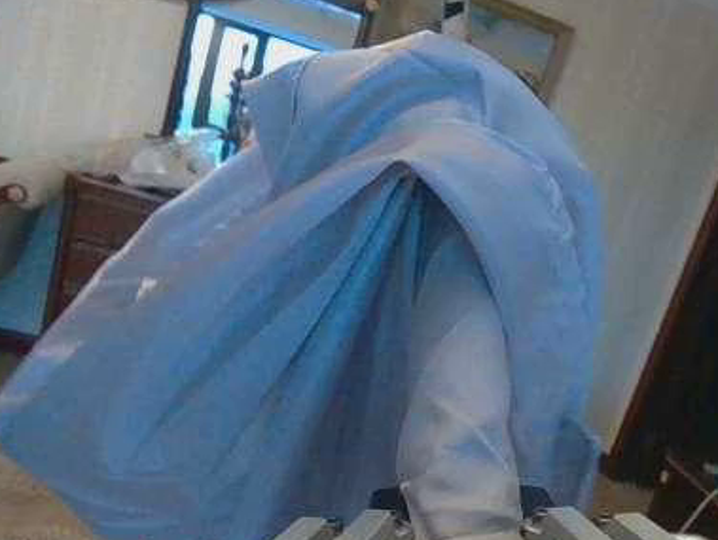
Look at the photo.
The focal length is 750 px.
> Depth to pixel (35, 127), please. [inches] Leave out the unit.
122
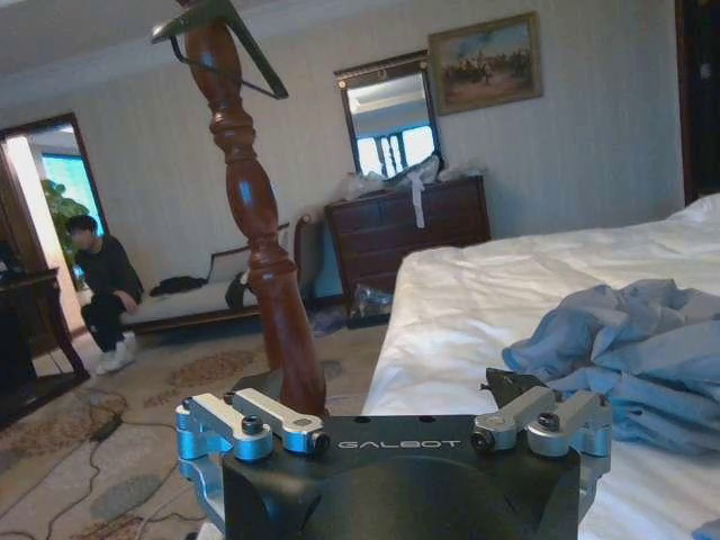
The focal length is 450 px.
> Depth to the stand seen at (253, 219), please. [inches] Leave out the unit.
30
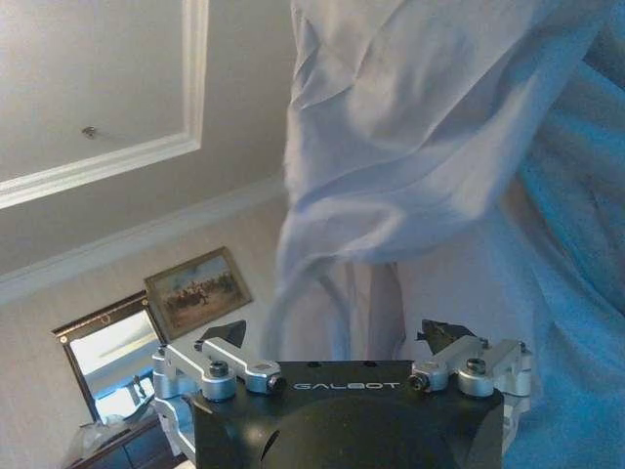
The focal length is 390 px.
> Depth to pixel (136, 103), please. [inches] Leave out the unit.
97
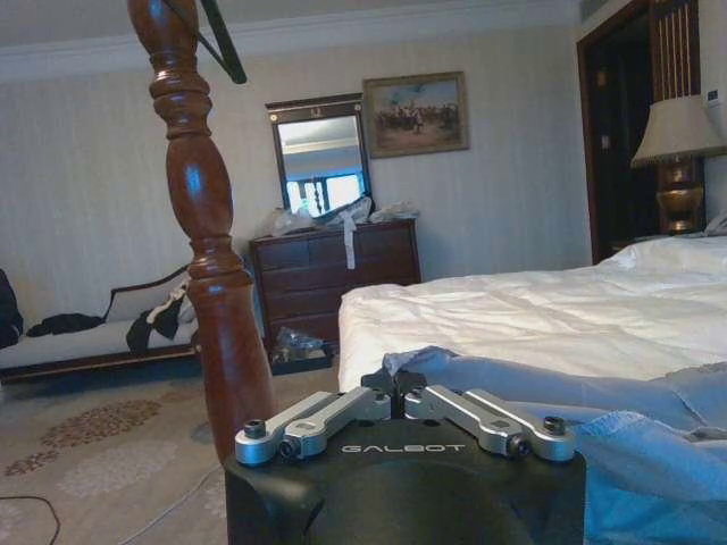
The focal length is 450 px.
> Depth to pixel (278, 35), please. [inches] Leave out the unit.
135
